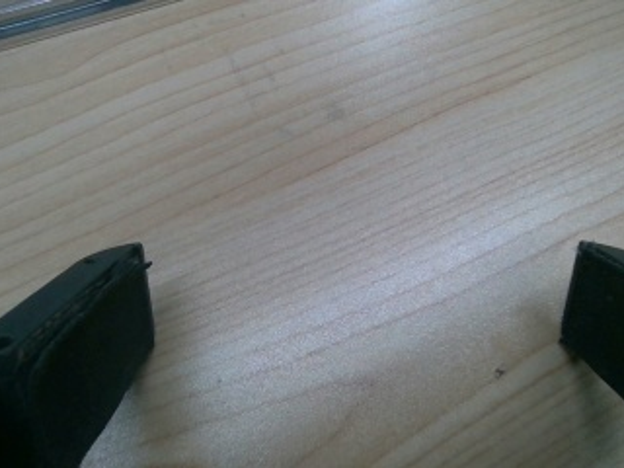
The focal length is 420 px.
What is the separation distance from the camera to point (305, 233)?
0.108 m

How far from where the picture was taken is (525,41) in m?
0.138

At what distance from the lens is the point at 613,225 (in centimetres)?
10.8

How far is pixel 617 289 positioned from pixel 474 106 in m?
0.071

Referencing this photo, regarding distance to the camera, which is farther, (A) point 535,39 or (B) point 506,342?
(A) point 535,39

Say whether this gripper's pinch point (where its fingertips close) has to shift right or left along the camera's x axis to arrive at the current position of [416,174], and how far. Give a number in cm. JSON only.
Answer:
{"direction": "right", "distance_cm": 1.8}

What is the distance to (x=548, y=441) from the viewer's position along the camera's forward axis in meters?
0.086

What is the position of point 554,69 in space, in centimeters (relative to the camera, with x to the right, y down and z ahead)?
(7.7, -5.2, 13.2)

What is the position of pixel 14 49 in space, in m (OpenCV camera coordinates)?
(-0.098, -0.061, 0.137)

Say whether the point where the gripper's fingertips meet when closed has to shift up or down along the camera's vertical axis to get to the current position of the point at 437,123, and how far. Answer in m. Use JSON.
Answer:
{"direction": "up", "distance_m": 0.039}

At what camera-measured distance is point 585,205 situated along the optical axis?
11.1cm

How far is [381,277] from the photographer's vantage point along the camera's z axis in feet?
0.336

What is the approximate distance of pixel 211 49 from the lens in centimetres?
13.7

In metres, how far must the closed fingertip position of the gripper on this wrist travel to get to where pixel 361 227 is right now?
0.010

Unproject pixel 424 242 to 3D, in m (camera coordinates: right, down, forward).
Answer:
(0.028, 0.002, 0.106)

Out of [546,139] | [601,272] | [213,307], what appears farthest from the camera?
[546,139]

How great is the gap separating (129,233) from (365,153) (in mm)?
67

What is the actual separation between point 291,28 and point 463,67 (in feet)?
0.189

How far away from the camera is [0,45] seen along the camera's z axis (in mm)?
137

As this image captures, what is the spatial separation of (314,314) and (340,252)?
0.017 metres

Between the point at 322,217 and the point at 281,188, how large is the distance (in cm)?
1.4

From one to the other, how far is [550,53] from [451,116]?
4.4 centimetres

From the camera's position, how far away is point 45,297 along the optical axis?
0.064 m

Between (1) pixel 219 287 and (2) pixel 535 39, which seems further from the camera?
(2) pixel 535 39

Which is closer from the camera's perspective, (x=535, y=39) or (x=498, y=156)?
(x=498, y=156)

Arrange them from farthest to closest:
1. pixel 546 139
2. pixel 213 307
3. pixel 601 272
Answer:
pixel 546 139 > pixel 213 307 > pixel 601 272

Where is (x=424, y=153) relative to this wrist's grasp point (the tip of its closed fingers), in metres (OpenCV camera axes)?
(0.021, -0.029, 0.006)
